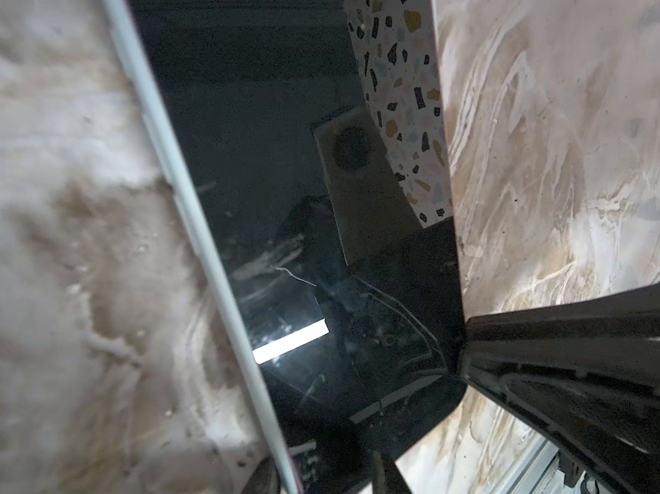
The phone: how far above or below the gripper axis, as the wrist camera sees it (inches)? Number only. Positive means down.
-2.0
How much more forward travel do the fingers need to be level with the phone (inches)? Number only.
0.8
